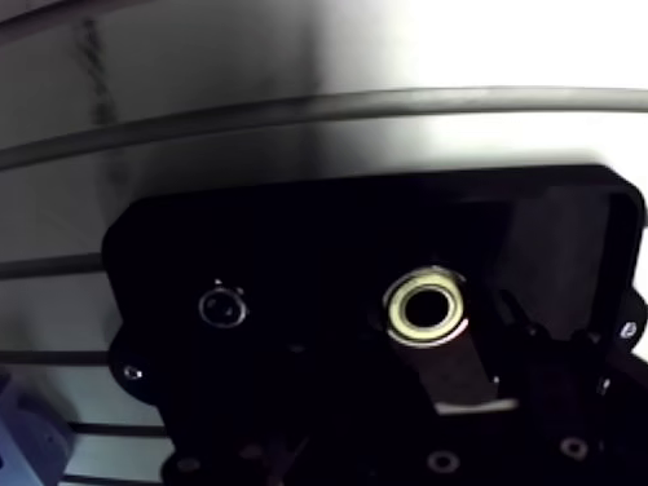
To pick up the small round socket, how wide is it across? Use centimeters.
1.7 centimetres.
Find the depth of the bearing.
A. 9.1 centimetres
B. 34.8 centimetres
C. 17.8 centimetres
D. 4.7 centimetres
C
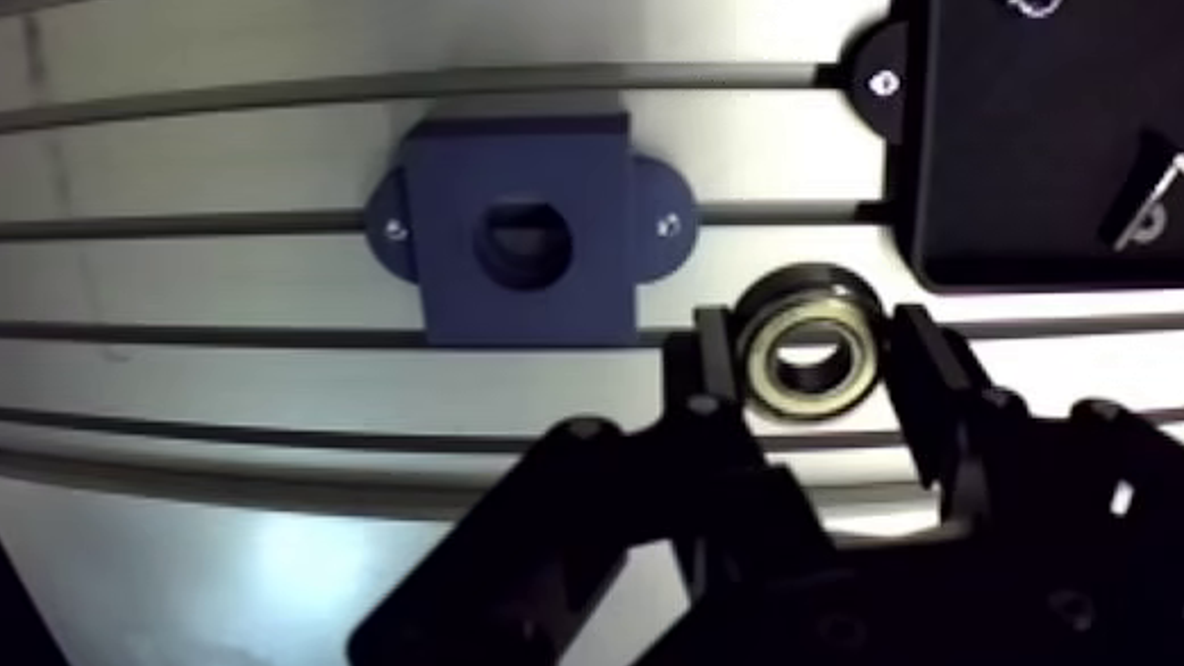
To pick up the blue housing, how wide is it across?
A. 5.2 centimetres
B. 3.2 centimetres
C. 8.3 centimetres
C
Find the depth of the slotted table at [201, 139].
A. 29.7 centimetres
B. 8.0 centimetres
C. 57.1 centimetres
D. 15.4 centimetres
A
